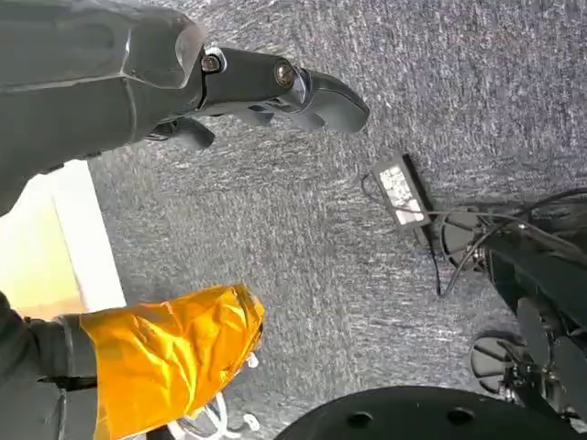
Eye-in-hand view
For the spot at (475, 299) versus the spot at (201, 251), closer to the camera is the spot at (475, 299).
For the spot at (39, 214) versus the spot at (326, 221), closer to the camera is the spot at (326, 221).
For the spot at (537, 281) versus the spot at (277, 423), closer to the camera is the spot at (537, 281).
